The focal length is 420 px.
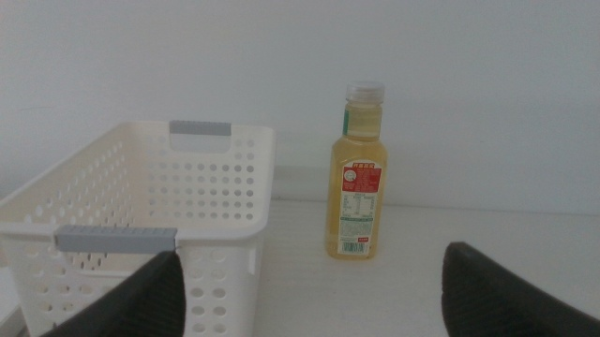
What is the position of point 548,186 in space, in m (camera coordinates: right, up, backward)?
(0.367, -0.024, -0.640)

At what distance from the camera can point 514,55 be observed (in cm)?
56.8

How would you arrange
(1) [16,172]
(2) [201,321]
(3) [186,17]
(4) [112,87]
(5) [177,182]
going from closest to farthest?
(2) [201,321] → (5) [177,182] → (3) [186,17] → (4) [112,87] → (1) [16,172]

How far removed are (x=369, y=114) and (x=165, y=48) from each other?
30.7cm

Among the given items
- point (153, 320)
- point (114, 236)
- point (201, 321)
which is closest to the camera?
point (153, 320)

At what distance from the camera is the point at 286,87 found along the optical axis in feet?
1.93

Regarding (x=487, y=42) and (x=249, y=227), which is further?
(x=487, y=42)

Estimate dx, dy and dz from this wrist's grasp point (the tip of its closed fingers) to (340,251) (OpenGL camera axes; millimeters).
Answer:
(38, -65, -373)

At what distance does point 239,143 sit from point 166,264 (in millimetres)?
402

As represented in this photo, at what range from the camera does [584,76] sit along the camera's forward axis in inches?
22.70

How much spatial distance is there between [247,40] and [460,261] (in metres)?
0.51

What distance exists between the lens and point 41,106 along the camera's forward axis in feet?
1.98

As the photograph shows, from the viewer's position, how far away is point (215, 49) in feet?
1.86

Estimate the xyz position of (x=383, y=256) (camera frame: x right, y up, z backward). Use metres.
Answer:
(0.096, -0.105, -0.517)

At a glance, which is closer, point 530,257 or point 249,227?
point 249,227

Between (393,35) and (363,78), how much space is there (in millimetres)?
67

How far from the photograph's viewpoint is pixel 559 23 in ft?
1.81

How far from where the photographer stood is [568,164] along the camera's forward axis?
24.66 inches

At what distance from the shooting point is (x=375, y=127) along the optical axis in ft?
1.43

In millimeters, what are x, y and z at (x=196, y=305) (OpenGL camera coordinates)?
(-72, -89, -281)

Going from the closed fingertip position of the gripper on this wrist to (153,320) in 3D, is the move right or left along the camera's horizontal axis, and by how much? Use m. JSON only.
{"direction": "left", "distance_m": 0.038}

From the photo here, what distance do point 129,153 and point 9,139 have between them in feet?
0.86

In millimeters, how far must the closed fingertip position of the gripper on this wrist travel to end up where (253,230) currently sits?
144

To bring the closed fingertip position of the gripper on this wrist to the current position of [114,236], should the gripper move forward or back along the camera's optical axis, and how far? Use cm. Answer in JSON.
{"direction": "forward", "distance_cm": 12.7}

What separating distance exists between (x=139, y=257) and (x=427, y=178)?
471 millimetres

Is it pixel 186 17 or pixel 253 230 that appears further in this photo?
pixel 186 17

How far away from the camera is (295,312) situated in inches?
16.27
